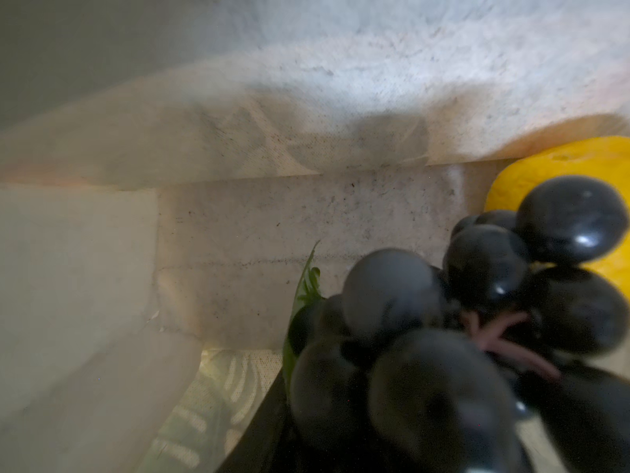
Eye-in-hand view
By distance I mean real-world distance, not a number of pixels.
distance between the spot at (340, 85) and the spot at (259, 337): 14.0cm.
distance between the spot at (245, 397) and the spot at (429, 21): 19.2cm.
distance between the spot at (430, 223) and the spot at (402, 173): 3.1cm.
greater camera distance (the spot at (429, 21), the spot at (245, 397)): The spot at (245, 397).
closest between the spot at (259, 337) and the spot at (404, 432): The spot at (404, 432).
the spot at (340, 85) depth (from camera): 7.6cm.
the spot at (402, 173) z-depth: 14.3cm.
